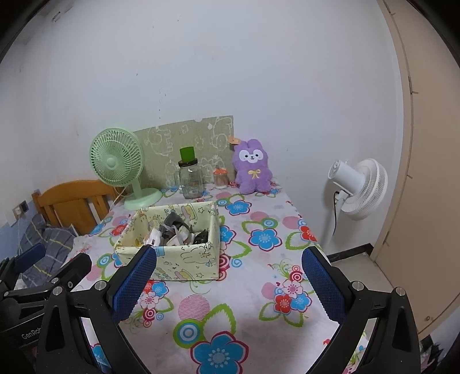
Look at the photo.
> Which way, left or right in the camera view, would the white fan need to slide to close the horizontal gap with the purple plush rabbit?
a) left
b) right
a)
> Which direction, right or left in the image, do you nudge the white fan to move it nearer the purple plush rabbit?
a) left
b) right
a)
